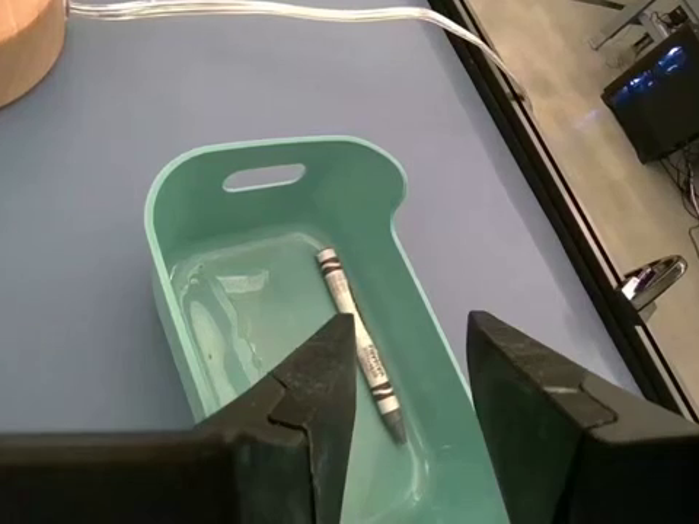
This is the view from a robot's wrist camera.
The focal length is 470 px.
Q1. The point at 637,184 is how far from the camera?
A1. 221 cm

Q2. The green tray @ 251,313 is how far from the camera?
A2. 20 cm

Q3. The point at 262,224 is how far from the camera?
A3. 21 cm

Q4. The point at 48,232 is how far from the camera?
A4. 18 cm

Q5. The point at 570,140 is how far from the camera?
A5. 208 cm

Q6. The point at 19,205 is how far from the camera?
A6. 18 cm

